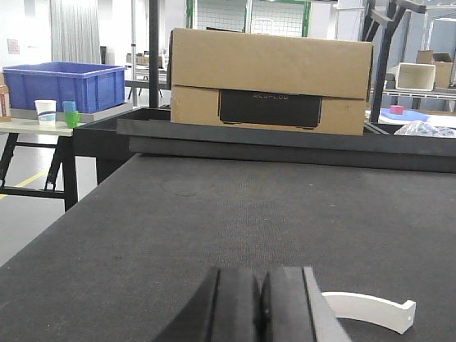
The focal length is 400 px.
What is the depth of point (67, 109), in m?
1.317
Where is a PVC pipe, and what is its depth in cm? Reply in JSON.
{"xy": [369, 309], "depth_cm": 38.3}
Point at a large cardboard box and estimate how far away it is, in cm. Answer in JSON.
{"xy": [271, 83], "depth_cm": 92.4}
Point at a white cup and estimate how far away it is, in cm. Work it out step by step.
Location: (47, 110)
Endpoints: (45, 100), (45, 121)
Size in the image = 121 − 100 = 21 px
Real size ≈ 7.1 cm
Depth = focal length × real size / size in the image = 400 × 7.1 / 21 = 135.2 cm
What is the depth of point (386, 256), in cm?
52.5
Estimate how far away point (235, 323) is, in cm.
8.5
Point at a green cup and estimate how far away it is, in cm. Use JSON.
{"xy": [72, 118], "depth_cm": 131.7}
